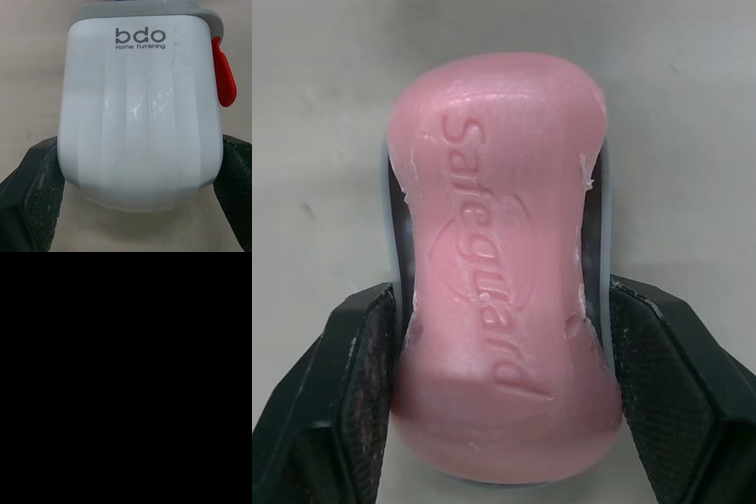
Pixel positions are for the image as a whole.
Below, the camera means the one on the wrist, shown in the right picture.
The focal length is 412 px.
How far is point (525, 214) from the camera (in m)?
0.079
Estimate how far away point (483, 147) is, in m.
0.077
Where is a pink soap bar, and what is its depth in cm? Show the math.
Location: (501, 253)
Opposite edges: (488, 55), (511, 483)
Size in pixels = sqrt((511 - 488)**2 + (483 - 55)**2) = 429 px
Physical size ~ 8.3 cm
Distance = focal length * physical size / size in pixels = 412 * 8.3 / 429 = 8.0 cm
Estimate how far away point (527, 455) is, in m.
0.076
